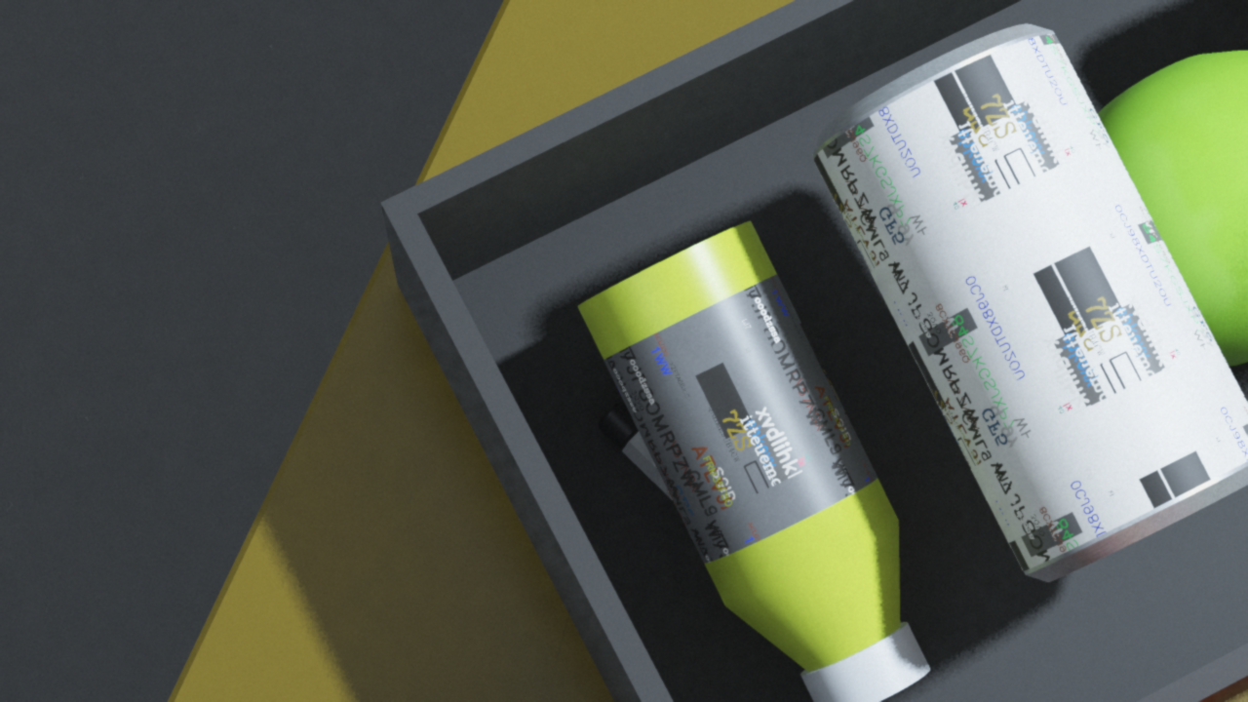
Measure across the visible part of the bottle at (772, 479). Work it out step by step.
Actual size ~ 4.8 cm
Edge pixels: (684, 523), (857, 438)
Size in the image = sqrt((857 - 684)**2 + (523 - 438)**2) = 193 px
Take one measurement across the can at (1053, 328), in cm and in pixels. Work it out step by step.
Actual size ~ 12.2 cm
Edge pixels: (920, 66), (1157, 530)
Size in the image = sqrt((1157 - 920)**2 + (530 - 66)**2) = 521 px
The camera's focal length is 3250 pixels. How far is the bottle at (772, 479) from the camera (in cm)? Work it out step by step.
Depth = focal length * actual size / size in the image = 3250 * 4.8 / 193 = 80.8 cm
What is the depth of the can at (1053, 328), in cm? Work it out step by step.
Depth = focal length * actual size / size in the image = 3250 * 12.2 / 521 = 76.1 cm
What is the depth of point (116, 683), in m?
1.55
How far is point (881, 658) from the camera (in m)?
0.81
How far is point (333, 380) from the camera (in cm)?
86.8
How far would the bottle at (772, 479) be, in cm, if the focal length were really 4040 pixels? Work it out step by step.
Depth = focal length * actual size / size in the image = 4040 * 4.8 / 193 = 100.5 cm
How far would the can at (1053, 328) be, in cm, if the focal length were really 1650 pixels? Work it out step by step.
Depth = focal length * actual size / size in the image = 1650 * 12.2 / 521 = 38.6 cm
